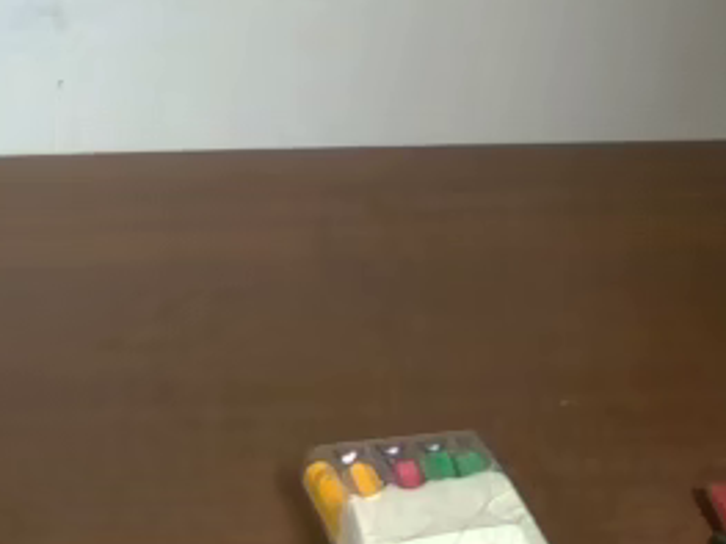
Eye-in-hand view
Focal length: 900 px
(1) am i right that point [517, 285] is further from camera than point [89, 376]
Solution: Yes.
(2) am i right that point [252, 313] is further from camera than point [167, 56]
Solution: No.
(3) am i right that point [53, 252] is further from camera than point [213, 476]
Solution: Yes.
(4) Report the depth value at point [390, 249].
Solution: 51.4 centimeters.
